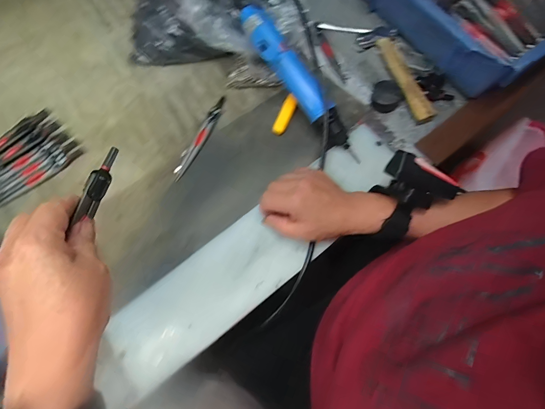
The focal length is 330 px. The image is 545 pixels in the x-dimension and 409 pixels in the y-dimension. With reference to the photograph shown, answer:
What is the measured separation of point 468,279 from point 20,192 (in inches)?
20.40

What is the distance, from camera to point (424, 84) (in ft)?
1.481

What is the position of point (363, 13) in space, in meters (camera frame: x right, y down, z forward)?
(0.141, -0.293, 0.510)

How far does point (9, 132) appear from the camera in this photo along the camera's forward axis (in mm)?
456

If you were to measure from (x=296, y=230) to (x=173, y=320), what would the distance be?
175mm

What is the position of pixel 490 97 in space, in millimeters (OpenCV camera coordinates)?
(293, -144, 445)

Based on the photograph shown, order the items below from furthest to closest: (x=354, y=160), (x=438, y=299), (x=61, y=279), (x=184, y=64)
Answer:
1. (x=184, y=64)
2. (x=354, y=160)
3. (x=438, y=299)
4. (x=61, y=279)

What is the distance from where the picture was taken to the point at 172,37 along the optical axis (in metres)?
0.445

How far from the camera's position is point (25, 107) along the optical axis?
47.3cm

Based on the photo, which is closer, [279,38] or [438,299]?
[438,299]

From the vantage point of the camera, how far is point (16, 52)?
1.625ft

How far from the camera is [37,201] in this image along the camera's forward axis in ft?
1.414

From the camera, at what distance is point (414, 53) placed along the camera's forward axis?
1.542 feet

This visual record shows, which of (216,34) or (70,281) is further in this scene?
(216,34)

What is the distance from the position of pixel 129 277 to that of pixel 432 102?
18.15 inches

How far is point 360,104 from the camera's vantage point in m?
0.454

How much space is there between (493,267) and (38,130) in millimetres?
545

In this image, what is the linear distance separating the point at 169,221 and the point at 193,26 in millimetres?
243

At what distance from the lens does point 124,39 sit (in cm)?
50.7

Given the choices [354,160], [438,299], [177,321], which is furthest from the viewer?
[354,160]

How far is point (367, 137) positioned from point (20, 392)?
404mm

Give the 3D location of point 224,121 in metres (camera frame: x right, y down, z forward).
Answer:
(-0.066, -0.113, 0.449)
